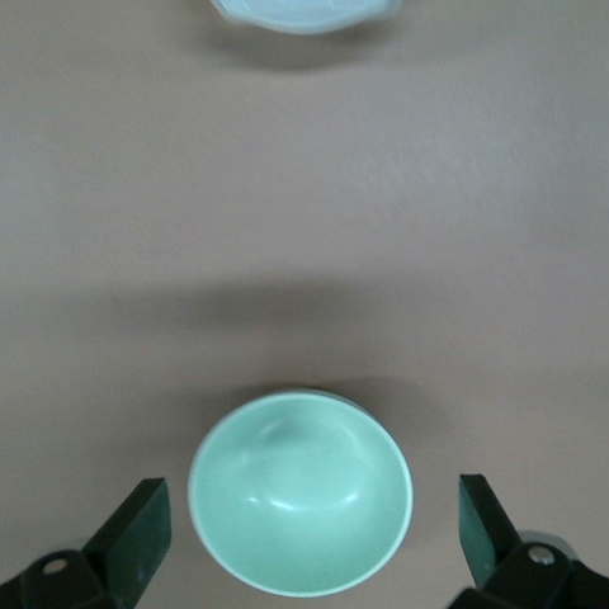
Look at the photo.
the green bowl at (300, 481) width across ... 130 mm
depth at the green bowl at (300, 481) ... 339 mm
